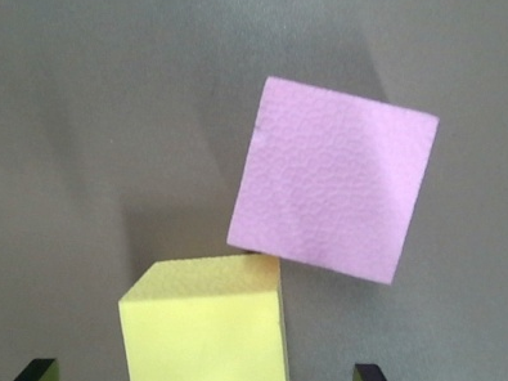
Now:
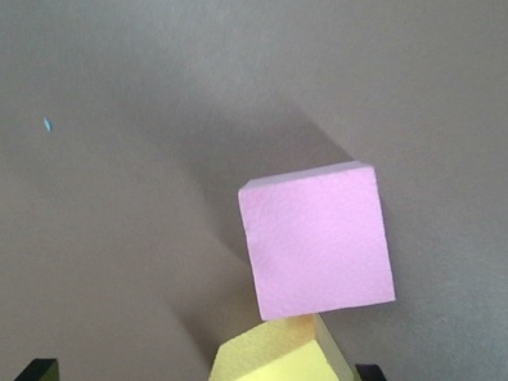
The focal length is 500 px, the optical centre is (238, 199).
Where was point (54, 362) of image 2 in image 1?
on the gripper
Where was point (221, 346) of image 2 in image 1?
[158, 263]
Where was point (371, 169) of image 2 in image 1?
[434, 120]
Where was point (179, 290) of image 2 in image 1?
[137, 181]
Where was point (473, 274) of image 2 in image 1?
[463, 300]
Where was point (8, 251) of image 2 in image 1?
out of view
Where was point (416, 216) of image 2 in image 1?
[433, 212]
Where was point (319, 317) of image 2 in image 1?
[280, 275]
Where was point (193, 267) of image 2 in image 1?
[164, 162]
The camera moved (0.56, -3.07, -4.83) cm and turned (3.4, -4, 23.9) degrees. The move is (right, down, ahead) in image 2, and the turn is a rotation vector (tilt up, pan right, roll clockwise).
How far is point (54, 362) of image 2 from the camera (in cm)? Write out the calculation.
In image 1: it moves with the camera, so can't triangulate
Estimated depth ≈ 14.7 cm
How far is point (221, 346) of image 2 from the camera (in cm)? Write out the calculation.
In image 1: (158, 263)
Lens distortion: small
Without the rotation = (158, 263) rotated by (-3.4, 4, -23.9) degrees = (231, 312)
Parallax in y = 312 − 346 = -34 px
Pixels from centre = 312 − 199 = 113 px
Depth = (focal length × move down − pixels from centre × move ahead) ÷ parallax = (500 × (-3.07) − 113 × (-4.83)) ÷ (-34) = (-1535 − (-545.79)) ÷ (-34) = -989.21 ÷ (-34) = 29.1 cm
